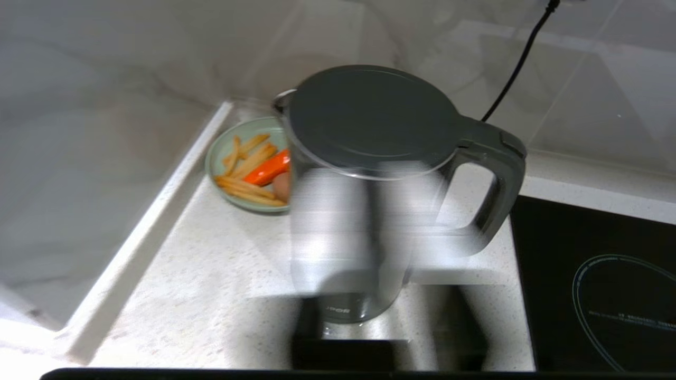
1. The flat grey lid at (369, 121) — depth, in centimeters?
Around 25 centimeters.
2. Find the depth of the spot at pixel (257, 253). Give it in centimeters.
Around 44 centimeters.
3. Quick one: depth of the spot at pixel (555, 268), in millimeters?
Around 455 millimeters.
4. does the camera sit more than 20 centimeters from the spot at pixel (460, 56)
Yes.
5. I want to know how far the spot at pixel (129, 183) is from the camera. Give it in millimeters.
Around 378 millimeters.
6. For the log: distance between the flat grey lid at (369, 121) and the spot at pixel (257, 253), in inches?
Around 10 inches.
